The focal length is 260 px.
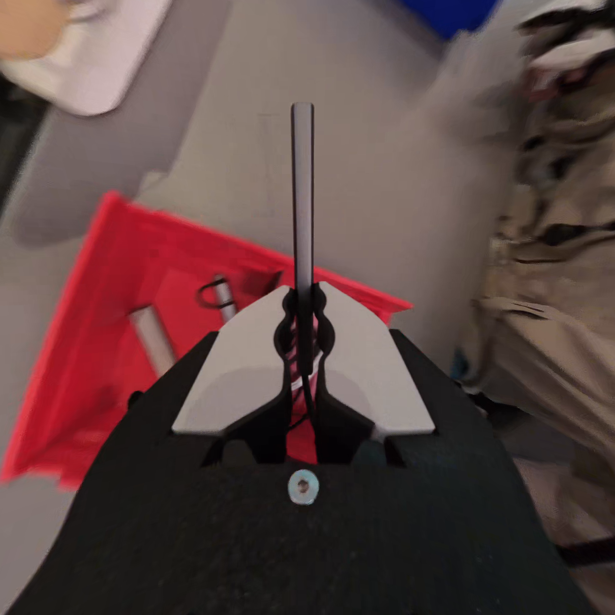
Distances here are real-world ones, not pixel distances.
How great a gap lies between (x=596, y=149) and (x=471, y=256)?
263 mm

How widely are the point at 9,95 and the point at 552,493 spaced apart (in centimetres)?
78.8

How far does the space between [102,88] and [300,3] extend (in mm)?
260

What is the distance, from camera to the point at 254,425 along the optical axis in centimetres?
6.6

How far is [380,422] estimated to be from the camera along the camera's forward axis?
0.211ft

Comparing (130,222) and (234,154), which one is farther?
(234,154)

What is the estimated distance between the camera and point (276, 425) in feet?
0.236

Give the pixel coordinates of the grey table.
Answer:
(253, 133)

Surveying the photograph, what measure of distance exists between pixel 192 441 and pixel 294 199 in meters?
0.098

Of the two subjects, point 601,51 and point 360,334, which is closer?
point 360,334

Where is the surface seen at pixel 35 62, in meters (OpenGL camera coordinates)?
(-0.264, 0.238, -0.250)

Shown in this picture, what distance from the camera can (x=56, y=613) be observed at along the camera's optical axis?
36 mm

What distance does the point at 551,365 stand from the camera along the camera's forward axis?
1.218 feet

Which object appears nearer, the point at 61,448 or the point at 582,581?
the point at 61,448

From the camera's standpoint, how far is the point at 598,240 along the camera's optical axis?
0.382 m

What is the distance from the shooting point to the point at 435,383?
0.244 feet

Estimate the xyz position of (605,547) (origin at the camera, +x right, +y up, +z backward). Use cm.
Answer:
(32.8, -26.4, -28.4)

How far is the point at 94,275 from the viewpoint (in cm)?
20.1

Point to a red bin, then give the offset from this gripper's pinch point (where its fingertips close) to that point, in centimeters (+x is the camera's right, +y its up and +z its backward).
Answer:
(110,299), offset (-17.6, -0.3, -8.9)
